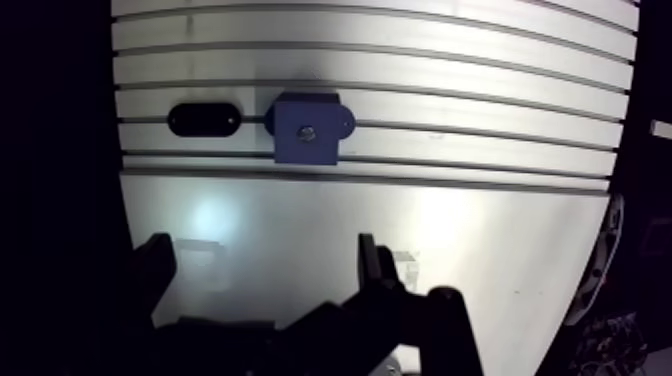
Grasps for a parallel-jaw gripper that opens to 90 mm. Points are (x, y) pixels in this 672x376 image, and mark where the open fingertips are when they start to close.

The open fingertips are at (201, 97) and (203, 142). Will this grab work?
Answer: Yes

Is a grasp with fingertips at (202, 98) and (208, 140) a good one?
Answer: Yes

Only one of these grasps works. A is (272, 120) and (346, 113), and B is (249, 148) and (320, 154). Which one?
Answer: A

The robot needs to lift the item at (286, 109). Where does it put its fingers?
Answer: [[271, 126], [345, 129]]

